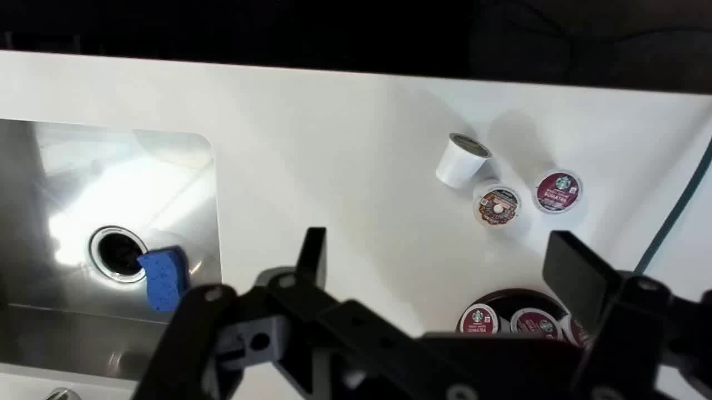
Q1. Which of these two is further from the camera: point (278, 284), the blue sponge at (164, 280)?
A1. the blue sponge at (164, 280)

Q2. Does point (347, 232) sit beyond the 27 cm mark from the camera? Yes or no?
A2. yes

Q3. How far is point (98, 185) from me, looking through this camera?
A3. around 76.8 cm

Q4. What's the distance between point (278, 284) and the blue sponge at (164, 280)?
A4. around 77.3 cm

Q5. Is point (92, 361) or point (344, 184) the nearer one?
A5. point (344, 184)

